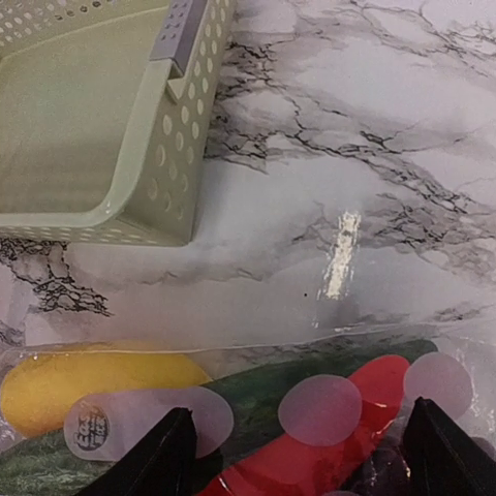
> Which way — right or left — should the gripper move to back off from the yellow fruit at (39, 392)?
Right.
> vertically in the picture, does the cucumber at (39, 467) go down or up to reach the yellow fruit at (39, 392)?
Up.
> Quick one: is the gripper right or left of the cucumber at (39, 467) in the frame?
Right.
